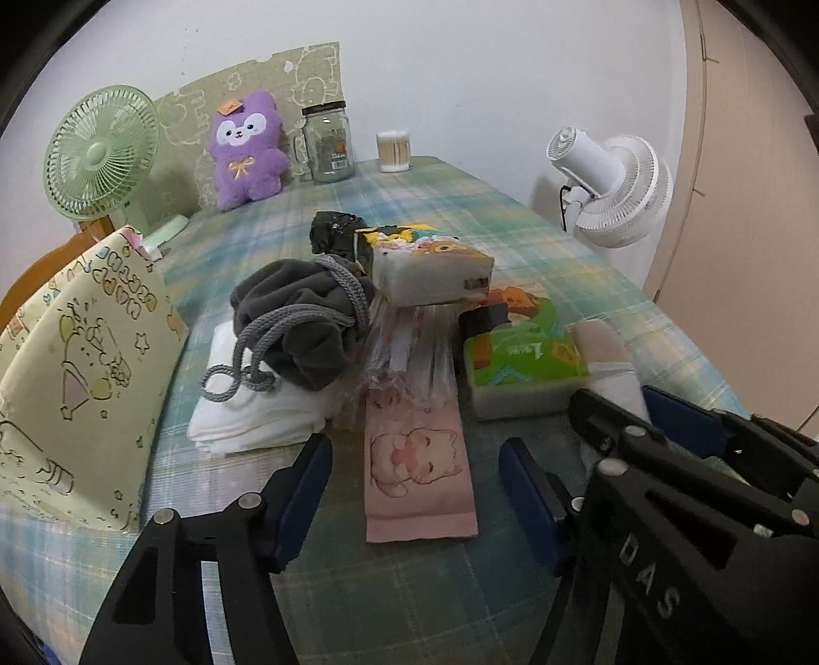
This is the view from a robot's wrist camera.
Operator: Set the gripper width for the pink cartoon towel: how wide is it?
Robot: 1.5 inches
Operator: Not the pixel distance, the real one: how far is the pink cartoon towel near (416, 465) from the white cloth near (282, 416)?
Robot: 2.2 inches
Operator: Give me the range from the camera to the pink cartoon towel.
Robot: 4.5 inches
